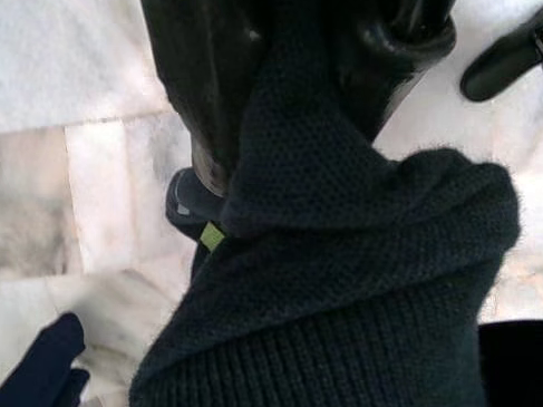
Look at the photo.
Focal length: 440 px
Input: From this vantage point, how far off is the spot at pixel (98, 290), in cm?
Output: approximately 87.1 cm
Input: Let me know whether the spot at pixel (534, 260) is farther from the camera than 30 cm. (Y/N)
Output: Y
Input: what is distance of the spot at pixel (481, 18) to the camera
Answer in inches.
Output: approximately 25.3 in
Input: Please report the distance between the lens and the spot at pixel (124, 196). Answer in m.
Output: approximately 0.790 m
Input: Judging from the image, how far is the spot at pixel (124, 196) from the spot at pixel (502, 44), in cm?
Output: approximately 62.7 cm
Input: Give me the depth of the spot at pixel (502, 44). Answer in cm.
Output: approximately 62.6 cm
